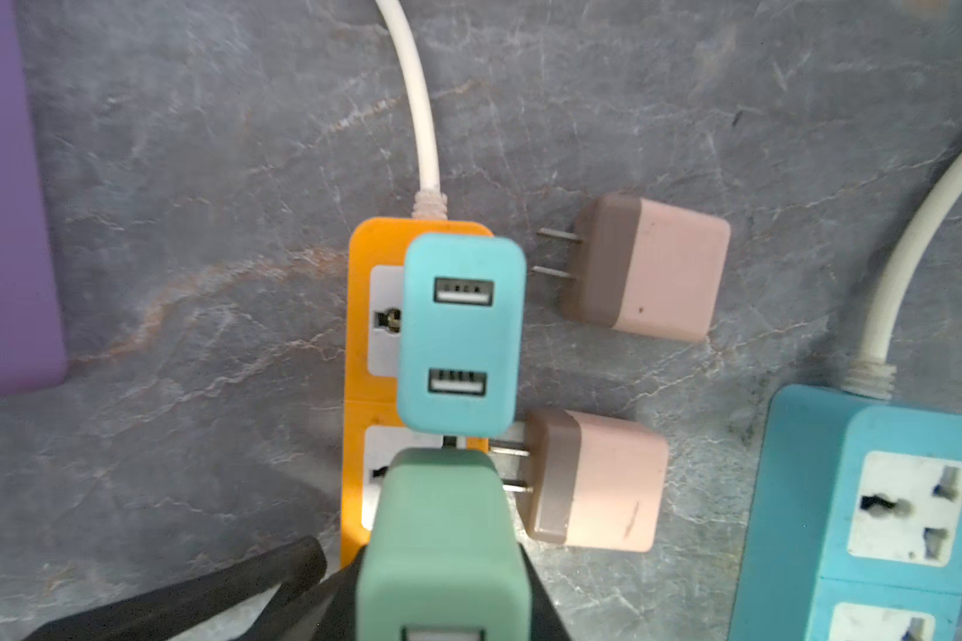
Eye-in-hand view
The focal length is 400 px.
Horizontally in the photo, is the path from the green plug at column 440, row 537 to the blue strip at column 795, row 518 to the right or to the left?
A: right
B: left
A
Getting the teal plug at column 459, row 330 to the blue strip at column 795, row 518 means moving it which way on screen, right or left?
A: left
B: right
B
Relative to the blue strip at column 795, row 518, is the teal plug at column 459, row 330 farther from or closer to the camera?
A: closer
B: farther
A
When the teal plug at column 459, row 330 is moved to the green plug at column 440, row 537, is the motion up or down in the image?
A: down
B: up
A
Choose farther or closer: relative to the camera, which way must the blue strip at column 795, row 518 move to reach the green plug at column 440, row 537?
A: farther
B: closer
B
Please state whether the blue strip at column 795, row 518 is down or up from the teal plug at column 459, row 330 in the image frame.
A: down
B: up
A
